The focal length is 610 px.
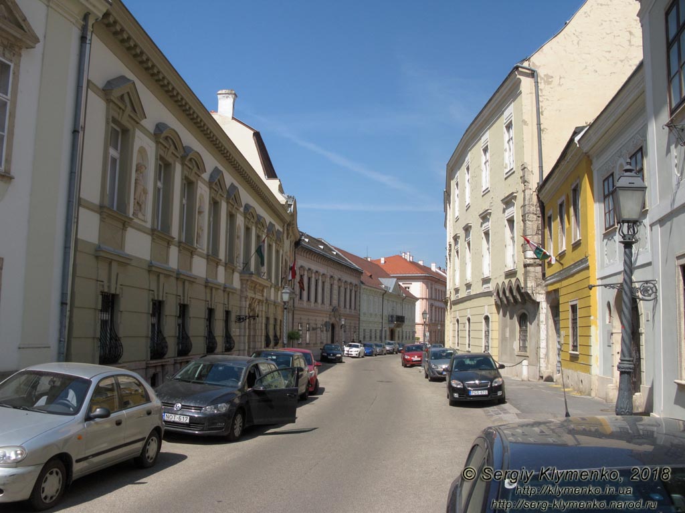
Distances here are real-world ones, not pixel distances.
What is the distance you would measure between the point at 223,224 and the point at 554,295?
13.7m

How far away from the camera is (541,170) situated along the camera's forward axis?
2602 cm

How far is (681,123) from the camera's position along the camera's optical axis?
9.86 metres

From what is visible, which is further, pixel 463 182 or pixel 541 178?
pixel 463 182

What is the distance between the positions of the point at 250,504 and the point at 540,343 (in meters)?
20.6

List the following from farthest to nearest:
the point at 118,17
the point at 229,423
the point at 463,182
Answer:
the point at 463,182 > the point at 118,17 > the point at 229,423

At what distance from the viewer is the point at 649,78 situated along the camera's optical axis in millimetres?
11422

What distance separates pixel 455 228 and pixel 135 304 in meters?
29.4

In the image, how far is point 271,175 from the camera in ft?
138

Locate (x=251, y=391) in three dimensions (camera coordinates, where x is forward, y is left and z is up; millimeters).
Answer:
(11953, 1785, -2648)

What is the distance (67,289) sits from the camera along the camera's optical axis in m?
12.4

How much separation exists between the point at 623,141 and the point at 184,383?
1194 cm

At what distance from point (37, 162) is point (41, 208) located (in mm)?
864

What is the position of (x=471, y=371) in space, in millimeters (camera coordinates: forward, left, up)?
(18734, -3945, -3535)

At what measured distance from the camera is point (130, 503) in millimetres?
6688

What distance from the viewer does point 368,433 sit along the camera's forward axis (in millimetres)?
12438

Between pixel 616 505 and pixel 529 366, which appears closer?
pixel 616 505

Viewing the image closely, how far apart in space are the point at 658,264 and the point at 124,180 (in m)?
12.5

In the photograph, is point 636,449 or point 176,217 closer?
point 636,449

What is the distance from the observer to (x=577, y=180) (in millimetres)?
19953

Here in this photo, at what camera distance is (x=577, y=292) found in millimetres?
20000

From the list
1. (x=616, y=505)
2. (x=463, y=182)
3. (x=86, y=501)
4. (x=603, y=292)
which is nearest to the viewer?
(x=616, y=505)

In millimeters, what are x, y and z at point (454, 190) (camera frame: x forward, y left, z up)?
(42969, -7873, 4677)
